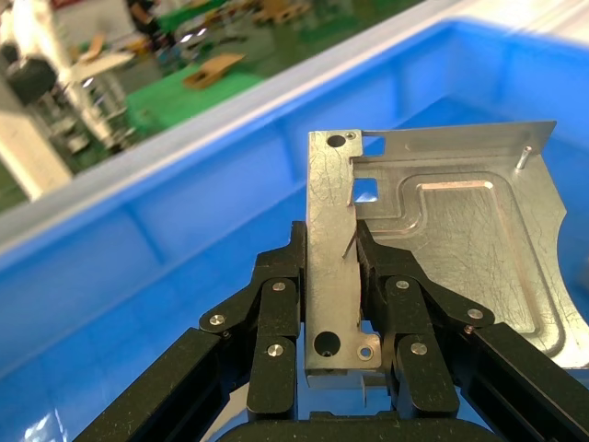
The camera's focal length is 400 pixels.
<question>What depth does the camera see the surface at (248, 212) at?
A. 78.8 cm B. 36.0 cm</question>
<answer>B</answer>
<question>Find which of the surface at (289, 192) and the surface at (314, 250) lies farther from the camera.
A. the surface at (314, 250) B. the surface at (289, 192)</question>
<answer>B</answer>
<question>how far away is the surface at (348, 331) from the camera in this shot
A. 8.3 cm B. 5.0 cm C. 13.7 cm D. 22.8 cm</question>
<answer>C</answer>
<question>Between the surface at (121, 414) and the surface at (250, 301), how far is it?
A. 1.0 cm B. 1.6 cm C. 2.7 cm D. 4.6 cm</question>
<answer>D</answer>
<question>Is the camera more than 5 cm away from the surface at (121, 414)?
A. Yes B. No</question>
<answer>A</answer>
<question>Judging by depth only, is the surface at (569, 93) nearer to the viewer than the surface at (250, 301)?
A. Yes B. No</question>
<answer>B</answer>
